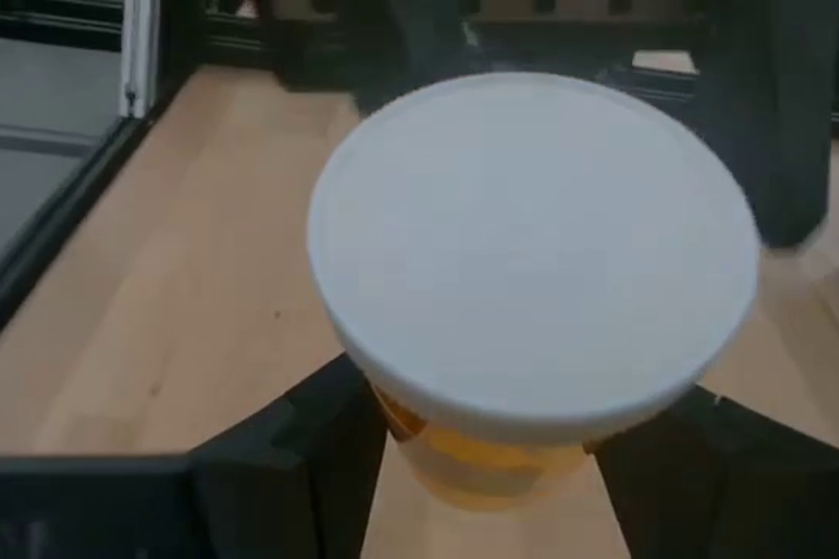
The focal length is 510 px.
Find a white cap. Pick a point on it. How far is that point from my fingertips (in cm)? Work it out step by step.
Where the fingertips would meet: pixel (482, 364), depth: about 10.9 cm
White cap: pixel (535, 238), depth: about 5.7 cm
Forward = object depth - fingertip depth = 5.7 - 10.9 = -5.2 cm
Right of the fingertips: about 0.1 cm
Down from the fingertips: about -2.3 cm
Distance = sqrt(forward^2 + right^2 + down^2) = sqrt((-5.2)^2 + 0.1^2 + (-2.3)^2) = 5.7 cm
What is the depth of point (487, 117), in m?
0.07
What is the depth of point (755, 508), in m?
0.06
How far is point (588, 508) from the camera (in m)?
0.24
